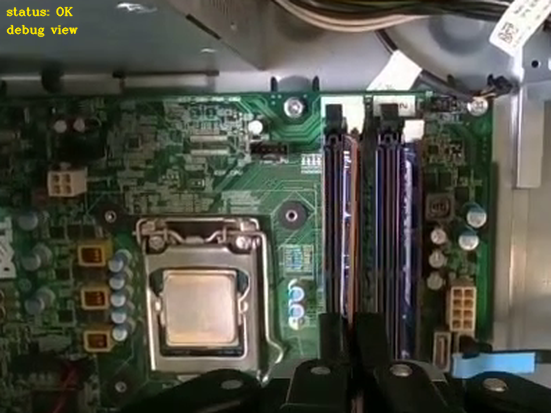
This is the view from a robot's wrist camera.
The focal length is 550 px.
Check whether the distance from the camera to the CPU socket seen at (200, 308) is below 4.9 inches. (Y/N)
N
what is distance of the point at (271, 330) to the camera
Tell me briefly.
The point at (271, 330) is at a depth of 9.1 inches.
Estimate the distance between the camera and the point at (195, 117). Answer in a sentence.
The point at (195, 117) lies at roughly 8.7 inches from the camera.
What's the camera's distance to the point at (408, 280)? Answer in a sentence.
The distance between the lens and the point at (408, 280) is 8.1 inches.
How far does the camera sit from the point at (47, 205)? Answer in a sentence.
Seen from the camera, the point at (47, 205) lies at a depth of 9.1 inches.
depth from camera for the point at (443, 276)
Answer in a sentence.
The point at (443, 276) appears at a camera distance of 8.4 inches.
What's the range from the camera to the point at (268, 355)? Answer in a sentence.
Seen from the camera, the point at (268, 355) lies at a depth of 9.1 inches.
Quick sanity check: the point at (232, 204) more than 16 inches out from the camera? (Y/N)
N
